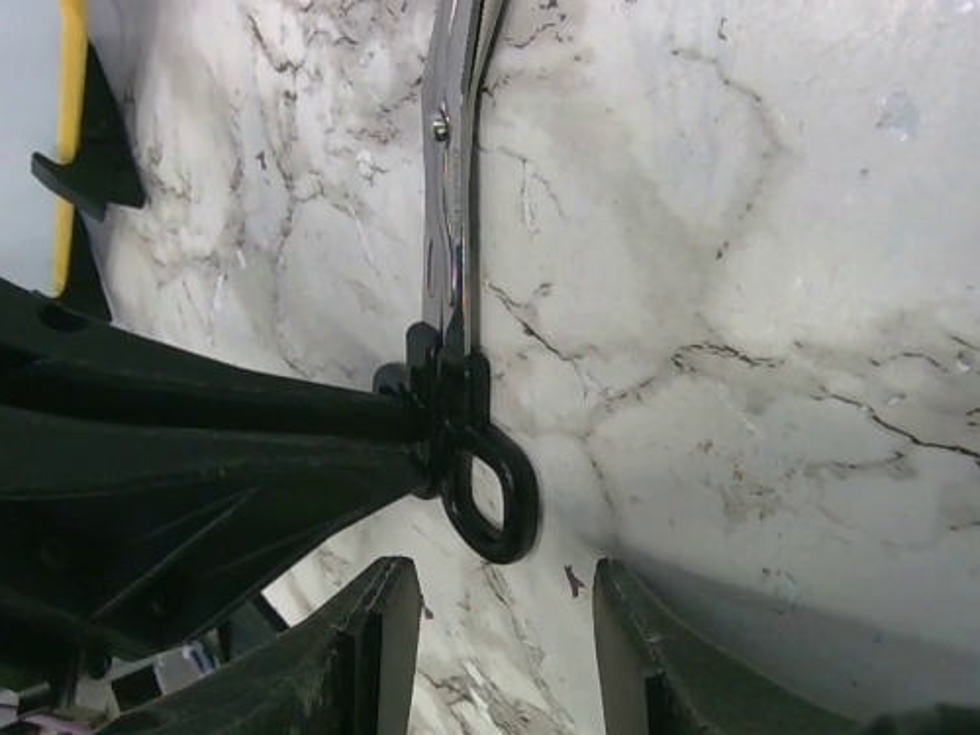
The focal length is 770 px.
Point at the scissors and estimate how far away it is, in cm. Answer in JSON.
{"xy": [445, 377], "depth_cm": 16.8}
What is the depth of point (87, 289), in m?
0.435
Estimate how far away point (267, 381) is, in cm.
17.5
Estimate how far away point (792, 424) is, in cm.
10.8
